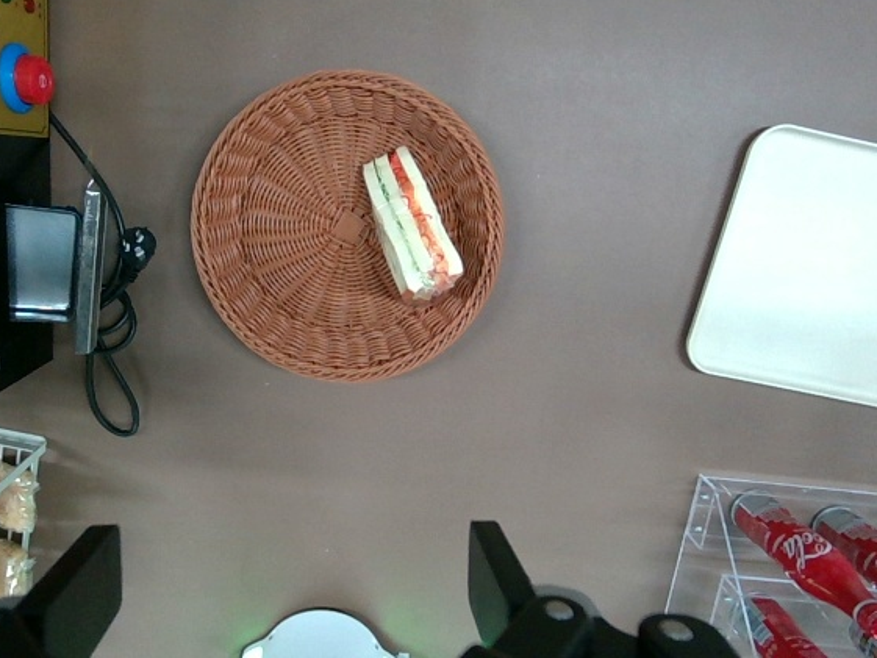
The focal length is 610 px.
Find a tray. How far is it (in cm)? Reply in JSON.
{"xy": [799, 275], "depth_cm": 63.1}
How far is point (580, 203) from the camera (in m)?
0.62
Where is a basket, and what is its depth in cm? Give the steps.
Location: (275, 244)
Opposite edges: (191, 225), (504, 225)
Apparent span = 504 - 191 = 313 px
Actual span ≈ 29.0 cm
Depth = focal length × actual span / apparent span = 610 × 29.0 / 313 = 56.5 cm
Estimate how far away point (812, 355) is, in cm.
65.0
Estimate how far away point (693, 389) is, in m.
0.66
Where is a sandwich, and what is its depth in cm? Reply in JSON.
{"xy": [411, 224], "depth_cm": 52.6}
